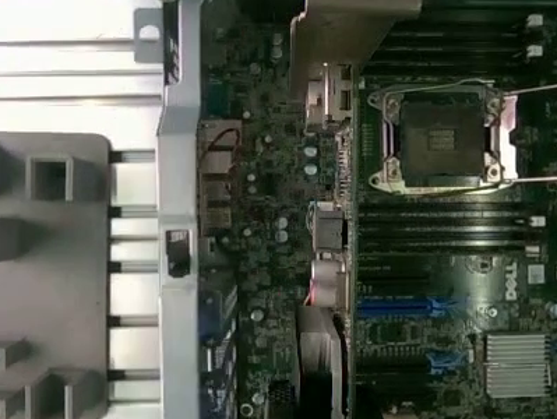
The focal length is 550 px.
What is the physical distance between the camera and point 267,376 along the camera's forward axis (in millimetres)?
380

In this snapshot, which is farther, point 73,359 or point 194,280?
point 73,359

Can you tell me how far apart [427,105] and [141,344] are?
264mm

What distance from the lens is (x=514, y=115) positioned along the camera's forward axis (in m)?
0.367

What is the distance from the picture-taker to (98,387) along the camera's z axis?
39.1cm

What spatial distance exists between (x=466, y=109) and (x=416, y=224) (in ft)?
0.283

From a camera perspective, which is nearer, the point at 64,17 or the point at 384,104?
the point at 384,104

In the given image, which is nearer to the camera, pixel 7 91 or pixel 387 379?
pixel 387 379

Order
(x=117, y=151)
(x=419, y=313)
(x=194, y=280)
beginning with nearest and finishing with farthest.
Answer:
(x=194, y=280)
(x=419, y=313)
(x=117, y=151)

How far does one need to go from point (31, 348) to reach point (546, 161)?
389mm

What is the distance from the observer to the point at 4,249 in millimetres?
374

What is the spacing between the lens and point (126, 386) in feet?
1.302

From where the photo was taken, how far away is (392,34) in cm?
38.1

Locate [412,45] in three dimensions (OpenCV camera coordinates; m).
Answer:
(0.092, -0.113, 0.380)

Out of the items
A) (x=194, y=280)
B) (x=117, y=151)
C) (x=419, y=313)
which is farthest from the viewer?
(x=117, y=151)

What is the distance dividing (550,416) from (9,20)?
48.1cm

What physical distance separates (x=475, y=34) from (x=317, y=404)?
0.324 m

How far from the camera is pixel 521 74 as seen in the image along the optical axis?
0.378 metres

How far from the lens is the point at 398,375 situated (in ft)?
1.238

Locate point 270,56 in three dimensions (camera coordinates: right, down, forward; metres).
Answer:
(-0.005, -0.104, 0.382)

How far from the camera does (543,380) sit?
0.374m

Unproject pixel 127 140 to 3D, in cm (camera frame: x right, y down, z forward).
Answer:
(-10.8, -4.9, 40.1)

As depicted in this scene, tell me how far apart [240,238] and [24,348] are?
0.175m
